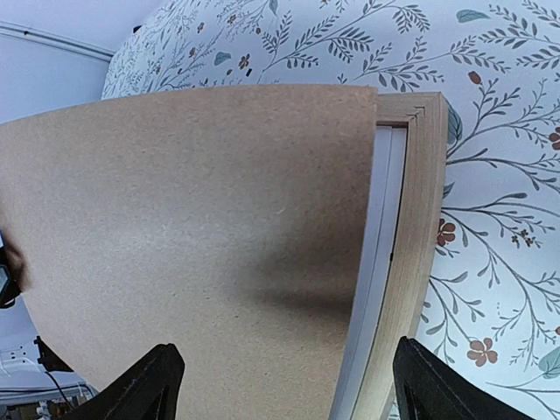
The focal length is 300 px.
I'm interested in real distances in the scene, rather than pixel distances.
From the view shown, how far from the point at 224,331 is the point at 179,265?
1.45 inches

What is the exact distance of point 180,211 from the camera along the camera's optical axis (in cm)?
12.6

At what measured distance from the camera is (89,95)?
0.69m

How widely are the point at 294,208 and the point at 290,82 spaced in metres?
0.17

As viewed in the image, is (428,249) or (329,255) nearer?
(329,255)

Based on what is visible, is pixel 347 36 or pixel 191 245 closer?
pixel 191 245

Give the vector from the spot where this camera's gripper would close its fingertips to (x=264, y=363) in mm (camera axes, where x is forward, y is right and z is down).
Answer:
(32, -9, 19)

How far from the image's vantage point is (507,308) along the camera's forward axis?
12.5 centimetres

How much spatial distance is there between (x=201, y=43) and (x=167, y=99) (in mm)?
281

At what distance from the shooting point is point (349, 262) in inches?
4.06

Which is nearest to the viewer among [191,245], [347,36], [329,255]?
[329,255]

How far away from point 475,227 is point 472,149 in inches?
1.75

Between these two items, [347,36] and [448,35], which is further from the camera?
[347,36]

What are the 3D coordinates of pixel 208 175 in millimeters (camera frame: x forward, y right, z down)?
(118, -30, -13)

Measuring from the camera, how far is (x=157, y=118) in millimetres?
124

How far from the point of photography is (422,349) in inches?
3.11

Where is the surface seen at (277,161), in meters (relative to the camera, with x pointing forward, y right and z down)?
(0.107, -0.001, -0.017)

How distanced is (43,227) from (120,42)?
71.8 centimetres

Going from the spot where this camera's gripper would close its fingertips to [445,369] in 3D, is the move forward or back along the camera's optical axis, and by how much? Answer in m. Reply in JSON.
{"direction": "back", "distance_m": 0.027}

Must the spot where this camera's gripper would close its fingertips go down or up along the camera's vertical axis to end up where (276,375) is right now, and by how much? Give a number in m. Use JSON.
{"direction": "down", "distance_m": 0.026}

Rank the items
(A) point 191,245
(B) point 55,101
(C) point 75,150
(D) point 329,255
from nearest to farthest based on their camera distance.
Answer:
(D) point 329,255
(A) point 191,245
(C) point 75,150
(B) point 55,101

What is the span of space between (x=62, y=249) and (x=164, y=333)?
0.337 ft

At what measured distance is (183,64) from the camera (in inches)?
14.37

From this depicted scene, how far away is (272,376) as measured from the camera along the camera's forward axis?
0.414ft

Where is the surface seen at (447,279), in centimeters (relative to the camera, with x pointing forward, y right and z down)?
(15.0, 9.5, 4.1)

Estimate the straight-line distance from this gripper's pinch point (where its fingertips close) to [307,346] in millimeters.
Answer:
25

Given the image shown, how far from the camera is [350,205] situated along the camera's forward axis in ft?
0.33
